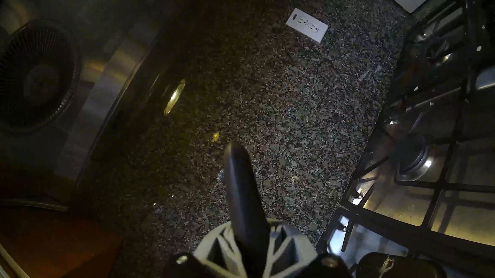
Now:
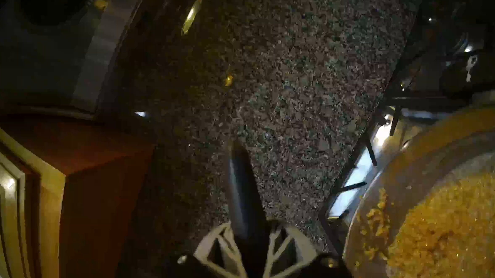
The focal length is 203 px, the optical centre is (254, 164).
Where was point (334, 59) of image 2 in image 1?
[296, 164]
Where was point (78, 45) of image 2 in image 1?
[54, 143]
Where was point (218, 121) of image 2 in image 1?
[183, 220]
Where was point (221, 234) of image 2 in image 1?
on the gripper
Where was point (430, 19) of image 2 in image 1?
[390, 126]
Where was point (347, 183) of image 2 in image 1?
out of view
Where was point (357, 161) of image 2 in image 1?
hidden
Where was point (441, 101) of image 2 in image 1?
[387, 229]
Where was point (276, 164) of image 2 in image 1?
hidden
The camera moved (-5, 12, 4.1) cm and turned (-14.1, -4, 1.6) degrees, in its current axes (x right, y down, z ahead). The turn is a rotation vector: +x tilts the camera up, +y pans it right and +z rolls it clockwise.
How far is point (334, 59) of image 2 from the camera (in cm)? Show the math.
In image 1: (296, 164)
Lens distortion: too large to triangulate
Depth by eye ~ 46.5 cm
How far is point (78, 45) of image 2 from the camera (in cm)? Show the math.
In image 1: (54, 143)
Lens distortion: too large to triangulate
Depth by eye ~ 34.2 cm
